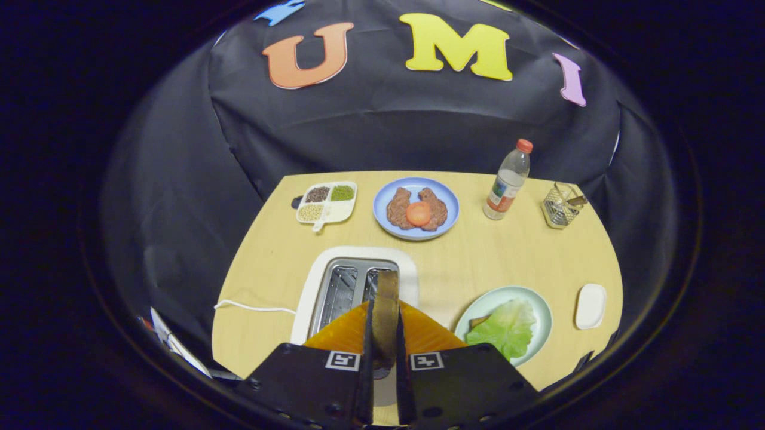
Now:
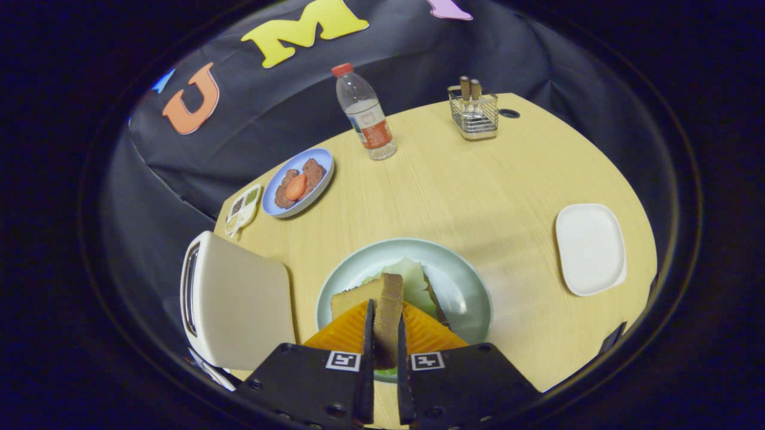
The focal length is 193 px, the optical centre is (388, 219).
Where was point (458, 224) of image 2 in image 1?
[536, 284]
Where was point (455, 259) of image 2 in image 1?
[538, 305]
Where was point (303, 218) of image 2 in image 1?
[425, 245]
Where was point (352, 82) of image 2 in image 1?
[524, 162]
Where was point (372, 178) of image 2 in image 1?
[487, 233]
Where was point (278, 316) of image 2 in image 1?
hidden
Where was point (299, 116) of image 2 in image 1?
[413, 133]
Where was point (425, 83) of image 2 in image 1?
hidden
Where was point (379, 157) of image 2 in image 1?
[492, 216]
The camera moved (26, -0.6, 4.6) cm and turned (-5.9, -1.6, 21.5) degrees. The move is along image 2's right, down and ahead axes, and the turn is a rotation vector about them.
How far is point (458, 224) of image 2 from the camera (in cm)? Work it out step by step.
Same point in image 1: (536, 284)
Lens distortion: too large to triangulate
Depth ≈ 24.6 cm
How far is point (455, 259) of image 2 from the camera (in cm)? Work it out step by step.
Same point in image 1: (538, 305)
Lens distortion: too large to triangulate
Depth ≈ 19.5 cm
